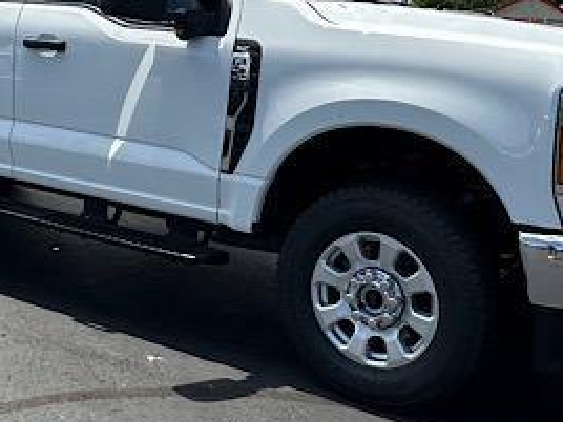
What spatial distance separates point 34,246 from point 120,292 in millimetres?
1167

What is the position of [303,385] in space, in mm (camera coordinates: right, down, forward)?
(87, 718, 4214)

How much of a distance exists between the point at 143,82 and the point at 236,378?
1.38 m

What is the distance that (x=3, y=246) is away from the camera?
20.6 feet

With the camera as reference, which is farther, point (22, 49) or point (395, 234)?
point (22, 49)

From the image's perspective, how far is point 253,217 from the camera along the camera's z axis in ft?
13.9

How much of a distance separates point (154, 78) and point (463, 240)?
160cm

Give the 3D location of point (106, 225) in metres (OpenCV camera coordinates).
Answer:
(-0.86, 0.07, 4.81)

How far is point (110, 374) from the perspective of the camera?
418cm

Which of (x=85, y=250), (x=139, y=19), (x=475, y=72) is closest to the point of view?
(x=475, y=72)

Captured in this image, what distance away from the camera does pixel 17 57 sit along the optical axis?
4936 mm

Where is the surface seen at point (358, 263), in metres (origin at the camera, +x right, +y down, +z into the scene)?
(0.30, 0.20, 3.97)

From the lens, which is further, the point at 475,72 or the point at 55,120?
the point at 55,120

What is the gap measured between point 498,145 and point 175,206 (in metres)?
1.57

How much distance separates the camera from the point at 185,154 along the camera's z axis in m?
4.41

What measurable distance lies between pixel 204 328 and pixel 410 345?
1310 mm

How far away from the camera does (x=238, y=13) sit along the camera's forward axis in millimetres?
4234

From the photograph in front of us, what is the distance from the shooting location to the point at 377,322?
3970mm

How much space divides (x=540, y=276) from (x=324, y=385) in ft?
3.51

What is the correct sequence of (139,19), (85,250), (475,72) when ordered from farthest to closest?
(85,250), (139,19), (475,72)

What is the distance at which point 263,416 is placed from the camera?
3850mm

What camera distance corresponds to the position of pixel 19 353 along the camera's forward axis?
4357 mm

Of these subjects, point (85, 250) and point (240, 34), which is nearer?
point (240, 34)
